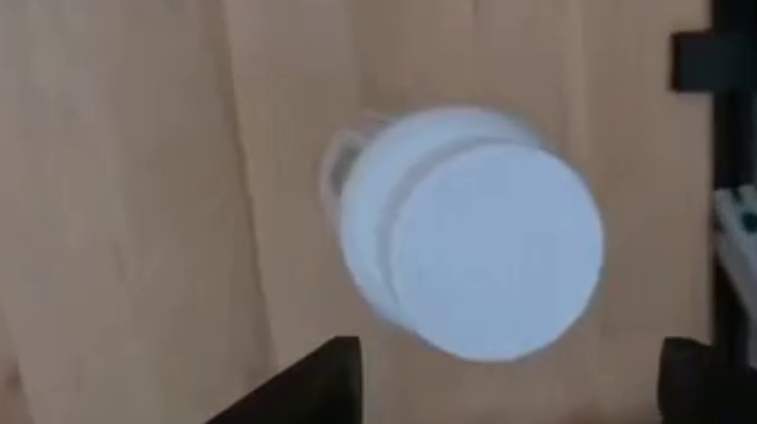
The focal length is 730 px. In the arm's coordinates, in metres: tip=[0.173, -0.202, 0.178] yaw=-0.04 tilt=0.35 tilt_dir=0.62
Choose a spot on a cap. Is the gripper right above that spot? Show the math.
Cap: at (484, 254)
Where the gripper would land: (429, 299)
Gap right in the image ≈ 0.013 m
Gap up in the image ≈ 0.010 m
Image right, in the arm's axes = (cos(yaw), sin(yaw)) = (cos(-0.04), sin(-0.04)) = (0.999, -0.040)
Image up, in the arm's axes = (-sin(yaw), cos(yaw)) = (0.040, 0.999)
Move = gap right * image right + gap up * image up = 0.013 * (0.999, -0.040) + 0.010 * (0.040, 0.999) = (0.013, 0.009) m
Goal = tip + move = (0.173, -0.202) + (0.013, 0.009) = (0.186, -0.193) m
Length of the move = sqrt(0.013^2 + 0.009^2) = 0.016 m
Lined up (within 0.02 m)? 0.016 < 0.02, so yes
